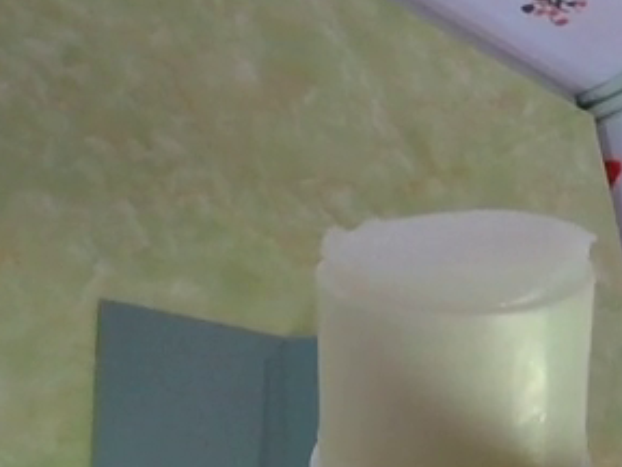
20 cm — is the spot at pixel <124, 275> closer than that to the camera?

No

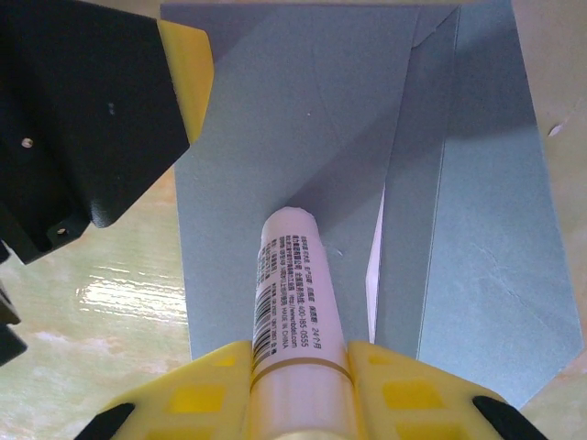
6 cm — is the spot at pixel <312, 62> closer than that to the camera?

No

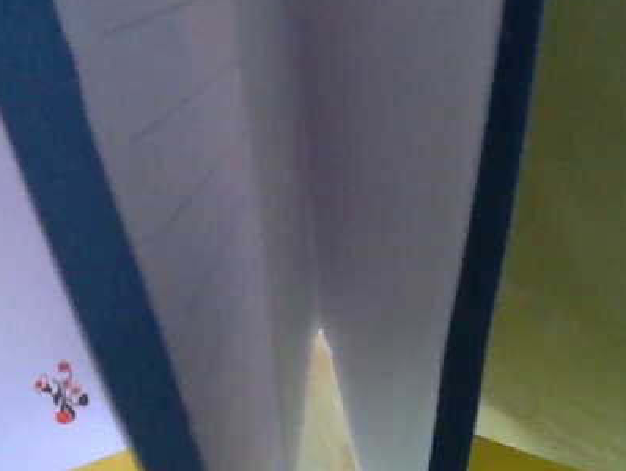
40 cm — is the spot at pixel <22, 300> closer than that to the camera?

No

